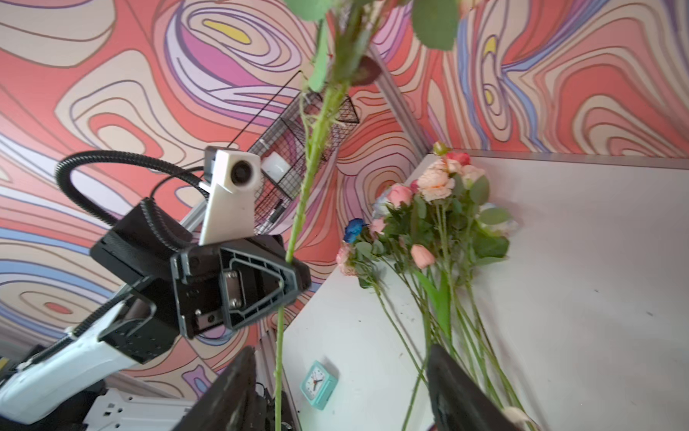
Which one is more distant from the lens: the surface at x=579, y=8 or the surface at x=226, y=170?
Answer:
Probably the surface at x=579, y=8.
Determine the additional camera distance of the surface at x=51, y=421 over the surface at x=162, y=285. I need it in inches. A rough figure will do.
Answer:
It's 2 inches deeper.
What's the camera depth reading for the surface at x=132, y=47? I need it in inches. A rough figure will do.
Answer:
Somewhere near 20 inches.
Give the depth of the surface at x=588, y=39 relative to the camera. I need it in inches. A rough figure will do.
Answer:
It's 16 inches away.
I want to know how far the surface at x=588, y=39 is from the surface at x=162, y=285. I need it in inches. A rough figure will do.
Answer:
It's about 26 inches.
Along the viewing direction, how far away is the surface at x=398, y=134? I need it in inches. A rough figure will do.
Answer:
Depth: 33 inches.
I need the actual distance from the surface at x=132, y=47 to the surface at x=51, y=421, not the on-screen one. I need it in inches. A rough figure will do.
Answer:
I'd say 24 inches.
